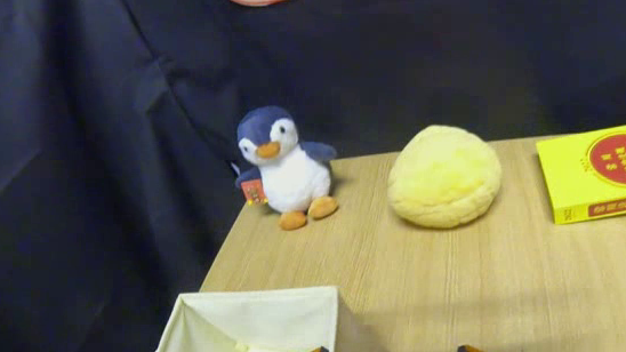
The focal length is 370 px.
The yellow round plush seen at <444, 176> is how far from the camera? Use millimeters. 472 millimeters
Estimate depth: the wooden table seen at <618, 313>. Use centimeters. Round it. 30 centimeters
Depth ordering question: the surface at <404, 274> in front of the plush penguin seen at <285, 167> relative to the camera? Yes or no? Yes
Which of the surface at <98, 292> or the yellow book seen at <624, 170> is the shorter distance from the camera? The yellow book seen at <624, 170>
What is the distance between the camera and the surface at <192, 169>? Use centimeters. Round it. 101 centimeters
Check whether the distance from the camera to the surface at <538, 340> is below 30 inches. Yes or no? Yes
